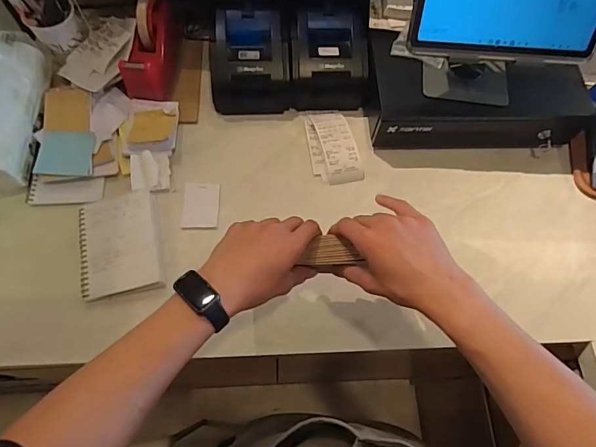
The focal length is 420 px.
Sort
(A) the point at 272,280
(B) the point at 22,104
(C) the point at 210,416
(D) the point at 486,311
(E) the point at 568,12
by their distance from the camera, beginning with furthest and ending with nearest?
(C) the point at 210,416 > (B) the point at 22,104 > (E) the point at 568,12 > (A) the point at 272,280 > (D) the point at 486,311

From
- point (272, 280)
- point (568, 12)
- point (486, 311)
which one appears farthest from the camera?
point (568, 12)

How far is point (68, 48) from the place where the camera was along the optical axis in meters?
0.69

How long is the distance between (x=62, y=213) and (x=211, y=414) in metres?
0.99

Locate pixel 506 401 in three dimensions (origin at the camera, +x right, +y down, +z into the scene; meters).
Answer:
(0.180, 0.154, 0.362)

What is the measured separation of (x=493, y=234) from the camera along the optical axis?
657 mm

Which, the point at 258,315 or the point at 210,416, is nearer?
the point at 258,315

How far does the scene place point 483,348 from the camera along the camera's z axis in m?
0.37

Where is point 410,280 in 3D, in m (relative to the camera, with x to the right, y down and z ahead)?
(0.106, 0.054, 0.396)

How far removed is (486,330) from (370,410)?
1.15 metres

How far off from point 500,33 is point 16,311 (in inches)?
29.16

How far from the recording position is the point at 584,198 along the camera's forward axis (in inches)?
26.69

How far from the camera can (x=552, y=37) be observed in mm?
540

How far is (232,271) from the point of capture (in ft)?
1.33

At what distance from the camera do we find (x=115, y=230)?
0.60m

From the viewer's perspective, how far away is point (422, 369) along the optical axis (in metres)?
1.33

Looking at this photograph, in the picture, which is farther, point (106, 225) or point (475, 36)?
point (106, 225)

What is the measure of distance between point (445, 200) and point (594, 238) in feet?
0.78

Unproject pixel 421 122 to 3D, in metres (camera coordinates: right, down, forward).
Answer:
(0.190, -0.156, 0.645)

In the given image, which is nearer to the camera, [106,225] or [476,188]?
[106,225]

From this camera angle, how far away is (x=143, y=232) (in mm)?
597

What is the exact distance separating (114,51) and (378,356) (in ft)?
3.91

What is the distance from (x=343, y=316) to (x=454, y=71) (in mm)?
417
